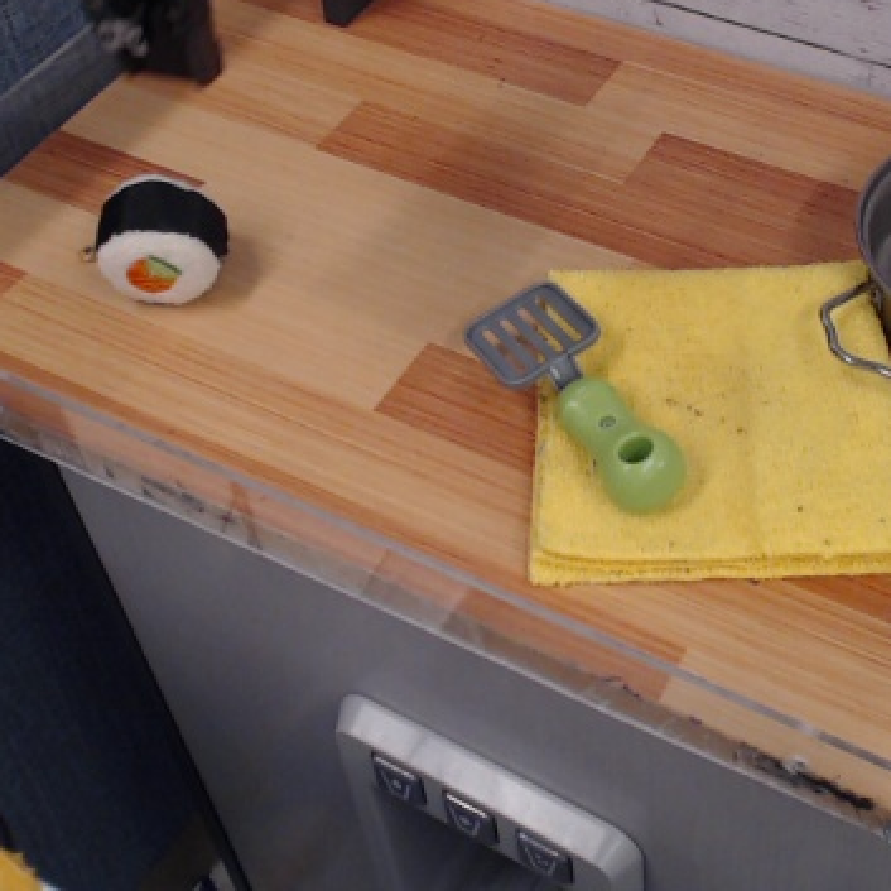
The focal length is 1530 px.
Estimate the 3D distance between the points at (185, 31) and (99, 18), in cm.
2.2
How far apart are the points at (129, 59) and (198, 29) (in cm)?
3.4
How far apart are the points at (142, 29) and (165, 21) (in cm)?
1.2
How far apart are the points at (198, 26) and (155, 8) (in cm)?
1.2
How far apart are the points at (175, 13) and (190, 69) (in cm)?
2.8
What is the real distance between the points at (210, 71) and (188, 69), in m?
0.009
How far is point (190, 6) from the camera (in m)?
0.389
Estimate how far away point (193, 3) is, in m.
0.389
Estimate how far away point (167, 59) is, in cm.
42.2
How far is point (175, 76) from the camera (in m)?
0.428
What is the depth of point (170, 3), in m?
0.386
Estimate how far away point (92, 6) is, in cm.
39.0
